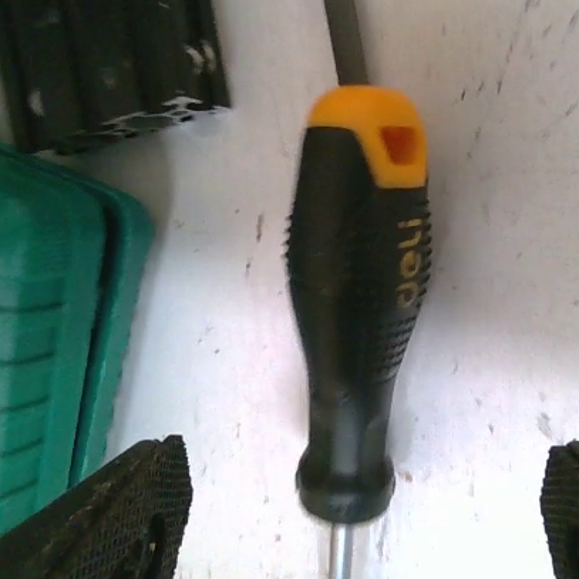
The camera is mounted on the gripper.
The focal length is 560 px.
Check the distance from my fingertips to the screwdriver near (x=360, y=228).
0.044 m
